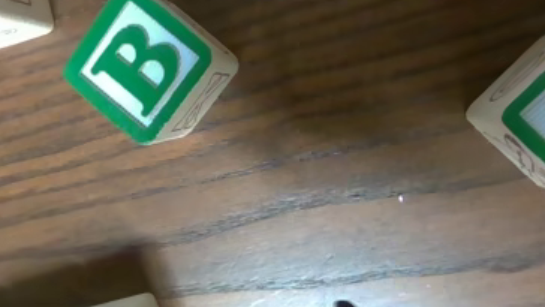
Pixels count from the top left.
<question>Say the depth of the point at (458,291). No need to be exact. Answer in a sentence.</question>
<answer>The depth at the point at (458,291) is 143 millimeters.</answer>
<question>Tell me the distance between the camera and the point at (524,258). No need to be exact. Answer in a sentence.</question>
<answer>The point at (524,258) has a depth from the camera of 140 millimeters.</answer>
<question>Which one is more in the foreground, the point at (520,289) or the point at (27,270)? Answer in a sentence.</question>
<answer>Of the two, the point at (520,289) and the point at (27,270), the one nearest the camera is the point at (520,289).</answer>
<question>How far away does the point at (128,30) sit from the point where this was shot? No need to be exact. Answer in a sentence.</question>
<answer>The depth of the point at (128,30) is 117 millimeters.</answer>
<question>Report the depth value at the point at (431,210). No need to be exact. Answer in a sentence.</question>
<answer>Seen from the camera, the point at (431,210) lies at a depth of 142 millimeters.</answer>
